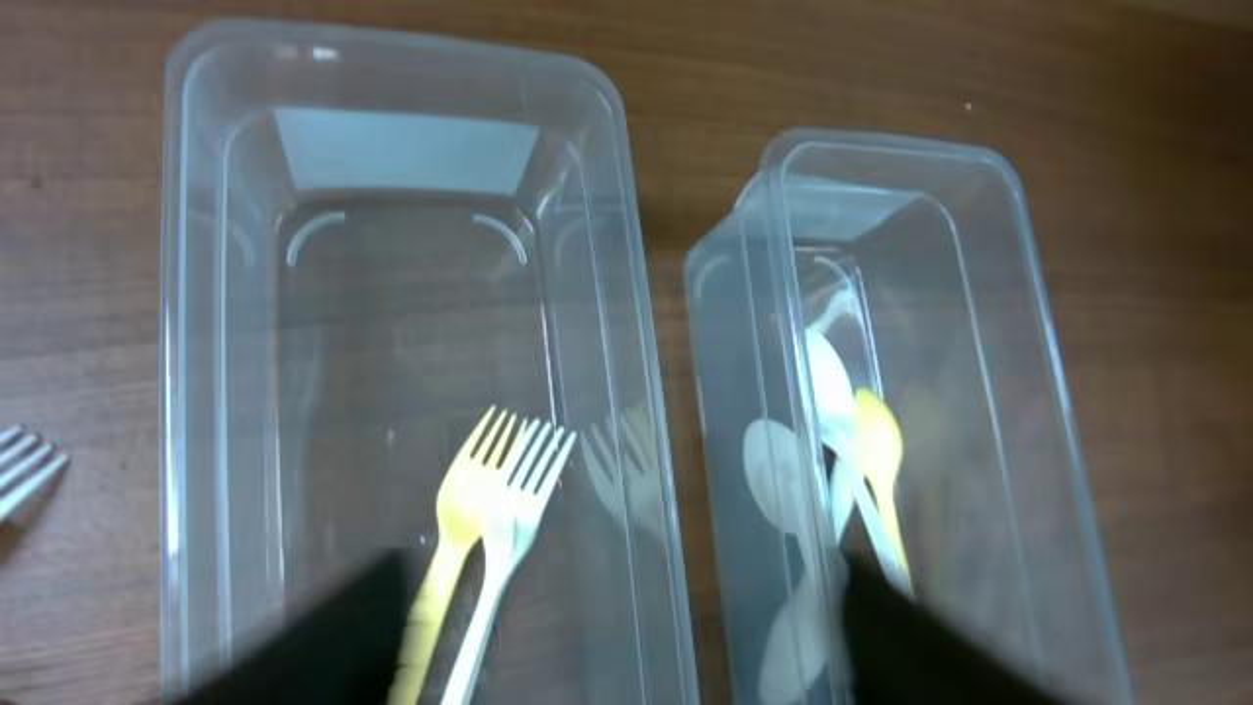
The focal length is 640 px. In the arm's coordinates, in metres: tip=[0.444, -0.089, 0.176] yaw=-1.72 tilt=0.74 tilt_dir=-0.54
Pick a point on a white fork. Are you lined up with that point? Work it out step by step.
White fork: at (511, 527)
Going straight down, the gripper lands at: (478, 524)
Offset right in the image ≈ 0.013 m
Offset up in the image ≈ -0.002 m
Image right, in the arm's axes = (cos(yaw), sin(yaw)) = (cos(-1.72), sin(-1.72)) = (-0.149, -0.989)
Image up, in the arm's axes = (-sin(yaw), cos(yaw)) = (0.989, -0.149)
Move = offset right × image right + offset up × image up = 0.013 × (-0.149, -0.989) + (-0.002) × (0.989, -0.149) = (-0.004, -0.013) m
New position = tip + move = (0.444, -0.089) + (-0.004, -0.013) = (0.440, -0.102) m
Distance to move = √((-0.004)² + (-0.013)²) = 0.014 m
Lined up (within 0.02 m)? 0.014 < 0.02, so yes
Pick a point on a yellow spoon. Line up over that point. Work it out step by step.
Yellow spoon: at (881, 449)
Going straight down, the gripper lands at: (478, 524)
Offset right in the image ≈ 0.201 m
Offset up in the image ≈ 0.037 m
Image right, in the arm's axes = (cos(yaw), sin(yaw)) = (cos(-1.72), sin(-1.72)) = (-0.149, -0.989)
Image up, in the arm's axes = (-sin(yaw), cos(yaw)) = (0.989, -0.149)
Move = offset right × image right + offset up × image up = 0.201 × (-0.149, -0.989) + 0.037 × (0.989, -0.149) = (0.007, -0.204) m
New position = tip + move = (0.444, -0.089) + (0.007, -0.204) = (0.451, -0.293) m
Distance to move = √(0.007² + (-0.204)²) = 0.204 m
Lined up already (within 0.02 m)? 0.204 ≥ 0.02, so no
